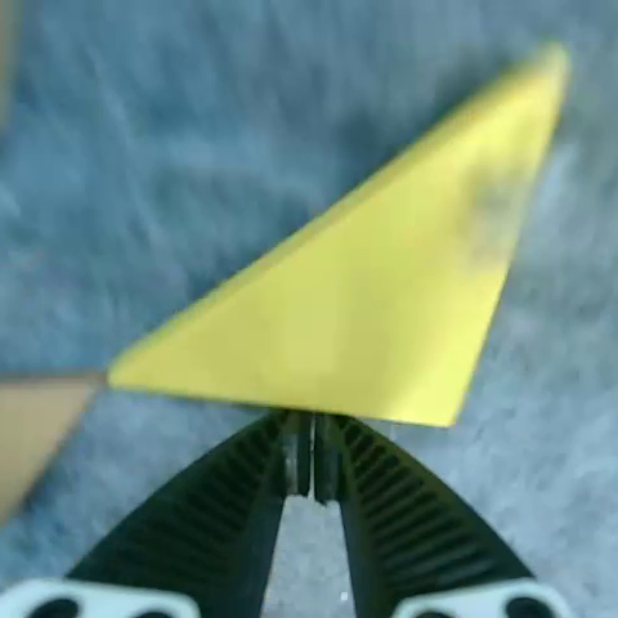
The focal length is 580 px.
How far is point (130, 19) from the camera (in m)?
0.090
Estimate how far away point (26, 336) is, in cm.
11.7
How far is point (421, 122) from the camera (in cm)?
9.4
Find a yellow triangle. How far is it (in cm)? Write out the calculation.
Pixel: (362, 318)
Edge pixels: (329, 208), (464, 392)
Apparent size = sqrt((464 - 329)**2 + (392 - 208)**2) = 228 px
Real size ~ 4.4 cm
Depth = focal length * real size / apparent size = 580 * 4.4 / 228 = 11.2 cm
